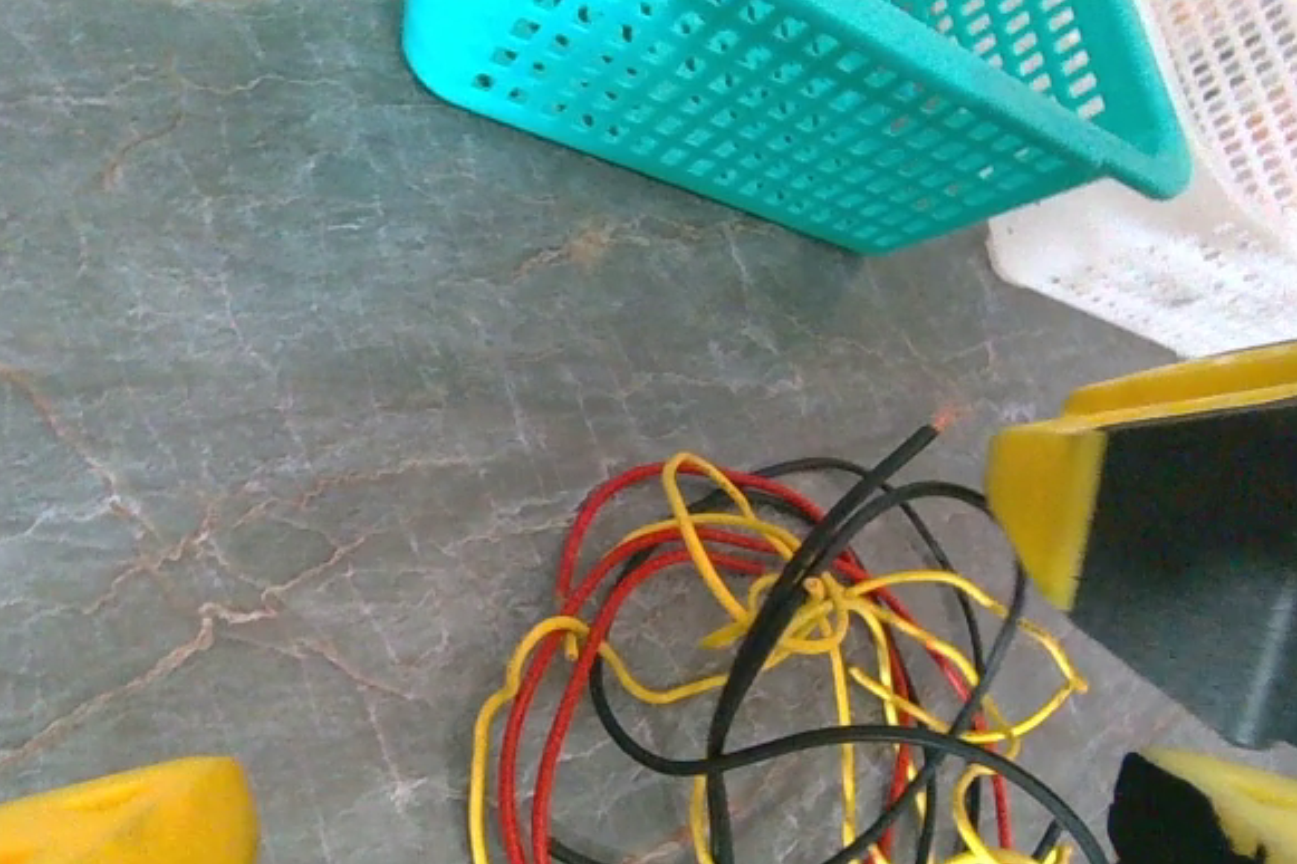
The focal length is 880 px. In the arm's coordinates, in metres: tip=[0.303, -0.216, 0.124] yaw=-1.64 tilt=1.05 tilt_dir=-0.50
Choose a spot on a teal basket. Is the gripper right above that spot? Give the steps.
Teal basket: pixel (871, 92)
Where the gripper would land: (358, 848)
Offset right in the picture ≈ 0.082 m
Offset up in the picture ≈ 0.185 m
Picture right, in the arm's axes = (cos(yaw), sin(yaw)) = (cos(-1.64), sin(-1.64)) = (-0.069, -0.998)
Picture up, in the arm's axes = (-sin(yaw), cos(yaw)) = (0.998, -0.069)
Move = offset right * picture right + offset up * picture up = 0.082 * (-0.069, -0.998) + 0.185 * (0.998, -0.069) = (0.179, -0.095) m
New position = tip + move = (0.303, -0.216) + (0.179, -0.095) = (0.482, -0.311) m
Length of the move = sqrt(0.179^2 + (-0.095)^2) = 0.203 m
Lined up (within 0.02 m)? 0.203 >= 0.02, so no
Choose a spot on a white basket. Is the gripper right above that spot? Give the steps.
White basket: pixel (1273, 248)
Where the gripper would land: (358, 848)
Offset right in the picture ≈ 0.270 m
Offset up in the picture ≈ 0.206 m
Picture right, in the arm's axes = (cos(yaw), sin(yaw)) = (cos(-1.64), sin(-1.64)) = (-0.069, -0.998)
Picture up, in the arm's axes = (-sin(yaw), cos(yaw)) = (0.998, -0.069)
Move = offset right * picture right + offset up * picture up = 0.270 * (-0.069, -0.998) + 0.206 * (0.998, -0.069) = (0.187, -0.284) m
New position = tip + move = (0.303, -0.216) + (0.187, -0.284) = (0.490, -0.500) m
Length of the move = sqrt(0.187^2 + (-0.284)^2) = 0.340 m
Lined up (within 0.02 m)? 0.340 >= 0.02, so no
